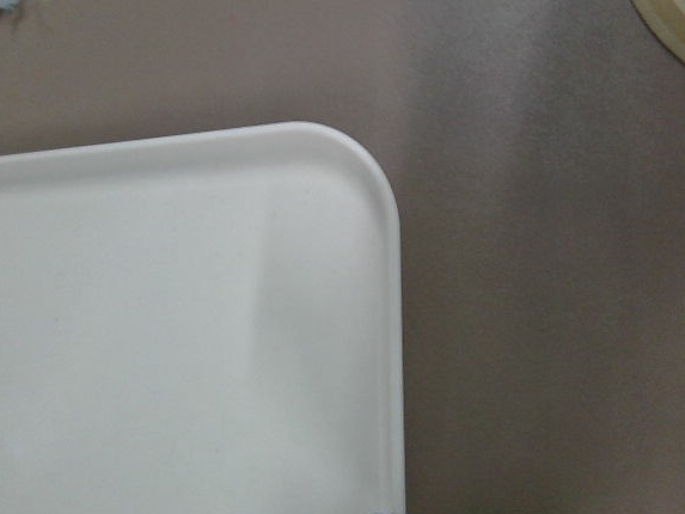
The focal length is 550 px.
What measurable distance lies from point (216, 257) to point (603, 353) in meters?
0.135

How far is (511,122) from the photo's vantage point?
0.199m

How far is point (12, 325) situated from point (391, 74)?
16.9cm

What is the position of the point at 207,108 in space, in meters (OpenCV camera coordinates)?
(-0.055, -0.061, 0.227)

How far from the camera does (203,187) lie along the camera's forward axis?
19.2cm

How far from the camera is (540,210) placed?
0.195 metres

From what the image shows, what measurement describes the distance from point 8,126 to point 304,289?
0.167m

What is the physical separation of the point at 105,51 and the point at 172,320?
0.425 feet

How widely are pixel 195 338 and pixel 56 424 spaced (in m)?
0.059

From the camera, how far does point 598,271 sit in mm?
189

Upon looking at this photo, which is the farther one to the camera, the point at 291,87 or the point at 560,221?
the point at 291,87

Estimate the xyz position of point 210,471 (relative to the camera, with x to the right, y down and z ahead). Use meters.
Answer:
(-0.043, 0.071, 0.184)

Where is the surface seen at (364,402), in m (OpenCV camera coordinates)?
(0.007, 0.046, 0.177)

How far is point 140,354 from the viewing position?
0.191 metres

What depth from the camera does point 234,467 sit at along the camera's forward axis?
0.598ft

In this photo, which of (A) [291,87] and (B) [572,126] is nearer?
(B) [572,126]

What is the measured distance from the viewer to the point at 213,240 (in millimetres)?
190

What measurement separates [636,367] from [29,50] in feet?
0.919

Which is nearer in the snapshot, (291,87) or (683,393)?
(683,393)

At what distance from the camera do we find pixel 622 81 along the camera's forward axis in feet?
0.627

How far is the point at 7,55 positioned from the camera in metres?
0.251
